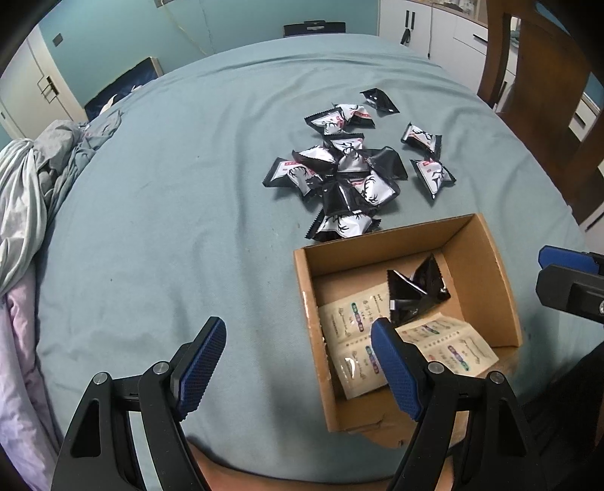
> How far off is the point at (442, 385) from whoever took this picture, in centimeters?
6.1 cm
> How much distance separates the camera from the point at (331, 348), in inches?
8.1 in
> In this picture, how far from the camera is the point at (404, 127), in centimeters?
31.2 cm
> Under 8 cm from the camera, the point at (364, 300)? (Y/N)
N
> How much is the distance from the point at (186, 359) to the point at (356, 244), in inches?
5.7 in
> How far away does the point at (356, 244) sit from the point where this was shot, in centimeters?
18.0 cm
